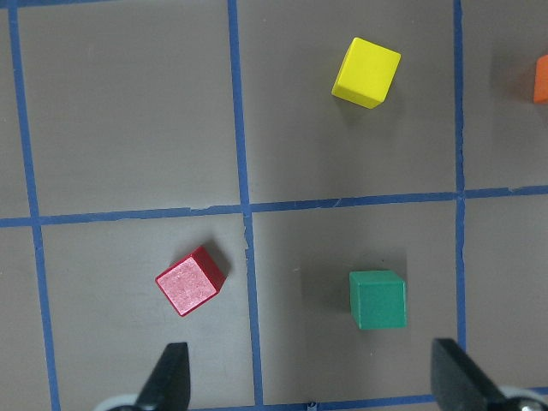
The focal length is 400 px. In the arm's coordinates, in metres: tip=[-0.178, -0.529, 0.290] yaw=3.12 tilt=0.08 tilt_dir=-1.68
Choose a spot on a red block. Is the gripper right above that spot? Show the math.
Red block: pixel (194, 278)
Going straight down, the gripper lands at: (287, 249)
Error right in the image ≈ -0.096 m
Error up in the image ≈ -0.021 m
Image right, in the arm's axes = (cos(yaw), sin(yaw)) = (cos(3.12), sin(3.12)) = (-1.000, 0.022)
Image up, in the arm's axes = (-sin(yaw), cos(yaw)) = (-0.022, -1.000)
Move = error right * image right + error up * image up = -0.096 * (-1.000, 0.022) + (-0.021) * (-0.022, -1.000) = (0.096, 0.019) m
Target = tip + move = (-0.178, -0.529) + (0.096, 0.019) = (-0.082, -0.510) m
Length of the move = sqrt(0.096^2 + 0.019^2) = 0.098 m
Lined up (within 0.02 m)? 0.098 >= 0.02, so no
